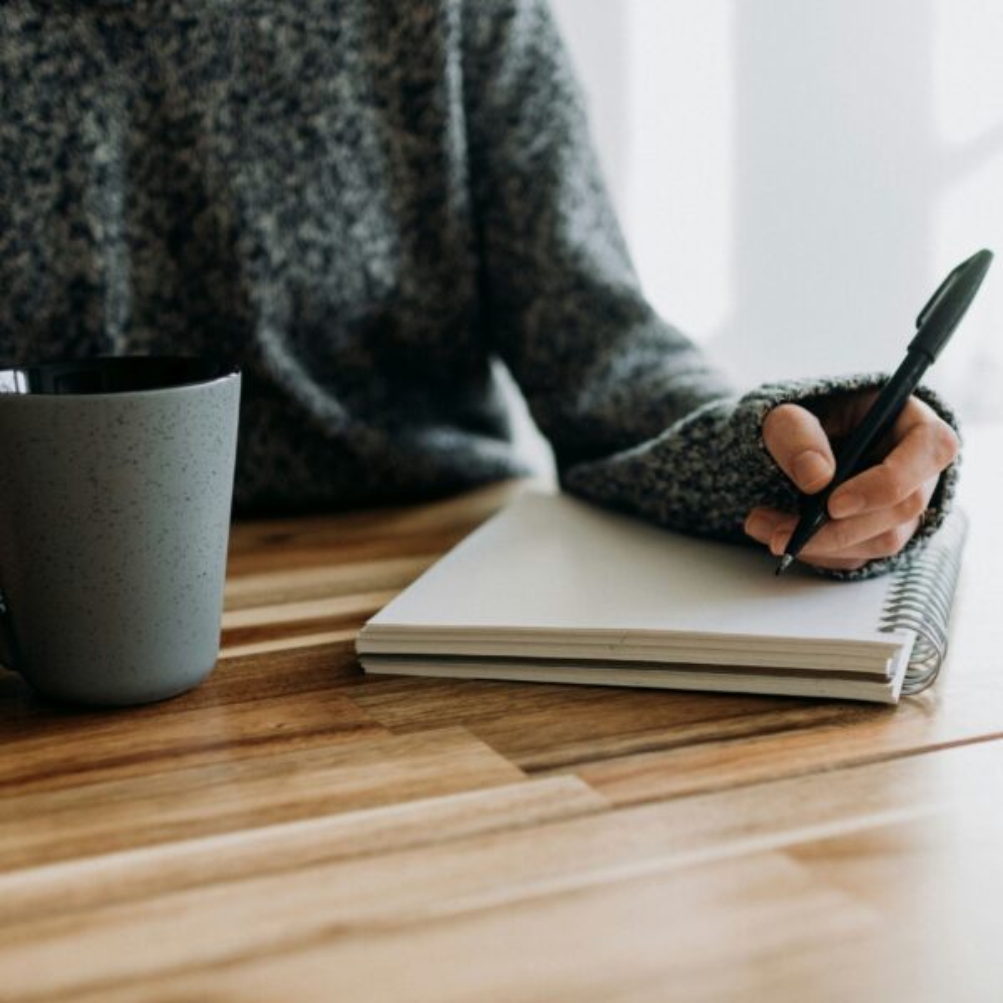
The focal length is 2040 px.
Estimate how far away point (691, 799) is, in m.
0.542
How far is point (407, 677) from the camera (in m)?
0.628
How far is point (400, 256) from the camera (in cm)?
89.1
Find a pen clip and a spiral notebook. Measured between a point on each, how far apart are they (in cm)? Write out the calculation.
Pen clip: at (940, 293), depth ≈ 66.1 cm
Spiral notebook: at (662, 614), depth ≈ 62.5 cm
Gap in the image plane ≈ 13.8 cm
Depth gap = 66.1 - 62.5 = 3.6 cm
Distance = √(gap in the image plane² + depth gap²) = √(13.8² + 3.6²) = 14.3 cm
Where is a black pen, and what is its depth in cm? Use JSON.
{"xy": [891, 395], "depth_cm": 65.7}
